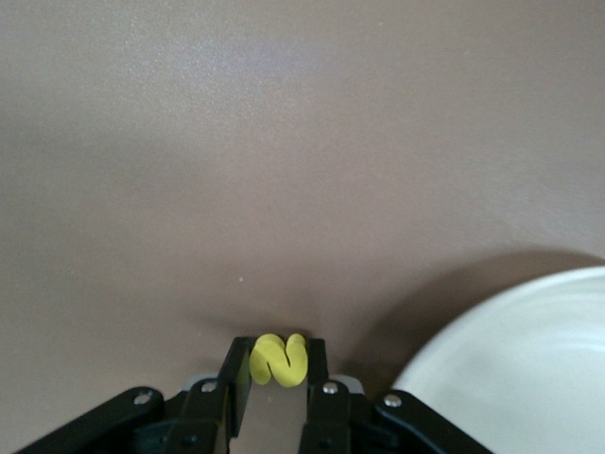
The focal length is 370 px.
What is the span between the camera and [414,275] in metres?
0.158

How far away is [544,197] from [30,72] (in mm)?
223

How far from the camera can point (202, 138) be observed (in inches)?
6.08

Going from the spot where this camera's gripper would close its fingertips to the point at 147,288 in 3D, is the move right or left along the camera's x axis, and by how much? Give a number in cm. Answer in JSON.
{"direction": "left", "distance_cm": 5.8}

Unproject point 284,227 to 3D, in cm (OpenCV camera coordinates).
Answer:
(-0.9, 0.0, 15.8)

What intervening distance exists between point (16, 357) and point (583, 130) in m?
0.268

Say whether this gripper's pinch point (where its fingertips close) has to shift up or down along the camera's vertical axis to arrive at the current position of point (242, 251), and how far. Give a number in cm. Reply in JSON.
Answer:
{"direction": "up", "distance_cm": 5.0}

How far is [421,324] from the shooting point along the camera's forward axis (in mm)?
160

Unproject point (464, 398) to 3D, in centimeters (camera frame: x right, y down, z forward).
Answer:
(7.0, 7.4, 15.8)

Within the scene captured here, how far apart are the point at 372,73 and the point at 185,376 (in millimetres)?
156

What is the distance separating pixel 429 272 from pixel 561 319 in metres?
0.059

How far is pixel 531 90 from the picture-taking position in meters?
0.151

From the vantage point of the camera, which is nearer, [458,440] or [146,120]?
[458,440]

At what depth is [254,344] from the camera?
0.158 meters

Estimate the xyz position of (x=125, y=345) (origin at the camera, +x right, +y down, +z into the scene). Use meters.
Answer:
(-0.081, 0.053, 0.164)

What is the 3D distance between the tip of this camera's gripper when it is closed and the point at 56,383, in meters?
0.103

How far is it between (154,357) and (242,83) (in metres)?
0.126

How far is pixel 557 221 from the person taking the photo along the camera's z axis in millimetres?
155

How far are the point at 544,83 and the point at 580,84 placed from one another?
0.015m

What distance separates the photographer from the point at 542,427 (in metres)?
0.160

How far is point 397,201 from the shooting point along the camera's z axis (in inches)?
6.13

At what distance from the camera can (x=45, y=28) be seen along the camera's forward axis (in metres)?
0.151

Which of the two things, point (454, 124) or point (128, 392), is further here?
point (454, 124)

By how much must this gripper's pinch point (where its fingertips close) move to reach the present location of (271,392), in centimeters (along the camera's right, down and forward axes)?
(-0.4, 1.4, 0.1)

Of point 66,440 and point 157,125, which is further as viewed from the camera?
point 157,125
